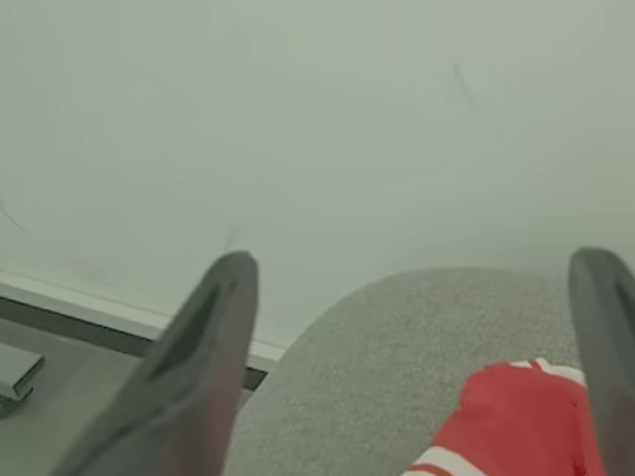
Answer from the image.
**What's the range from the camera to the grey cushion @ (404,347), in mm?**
Around 341 mm.

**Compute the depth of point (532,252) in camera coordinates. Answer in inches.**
That's 19 in.

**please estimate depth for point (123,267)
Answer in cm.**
Somewhere near 70 cm.

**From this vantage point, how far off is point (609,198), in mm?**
The depth is 444 mm.

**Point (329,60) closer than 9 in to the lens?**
No.

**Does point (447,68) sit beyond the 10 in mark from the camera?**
Yes.

